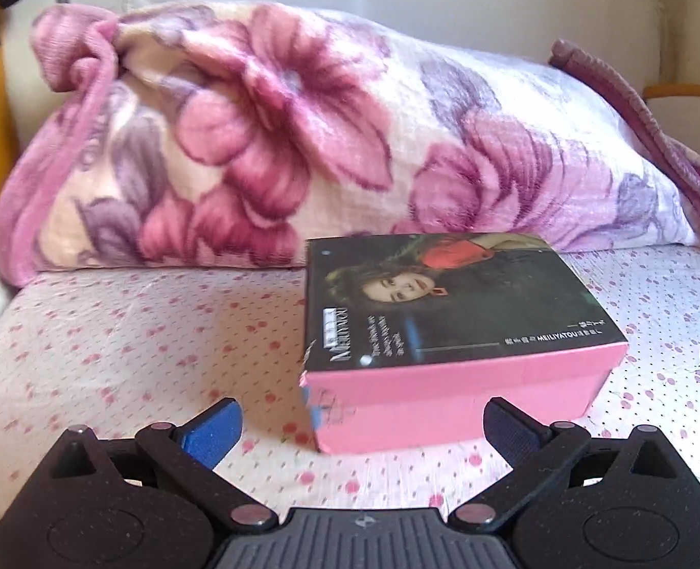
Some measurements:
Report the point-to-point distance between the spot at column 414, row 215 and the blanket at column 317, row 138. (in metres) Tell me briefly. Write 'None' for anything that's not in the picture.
Approximately 0.167 m.
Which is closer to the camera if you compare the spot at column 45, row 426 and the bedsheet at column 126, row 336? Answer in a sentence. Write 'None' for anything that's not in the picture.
The closer one is the spot at column 45, row 426.
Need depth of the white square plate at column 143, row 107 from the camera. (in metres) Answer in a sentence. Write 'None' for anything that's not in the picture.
None
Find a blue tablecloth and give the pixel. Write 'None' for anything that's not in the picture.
None
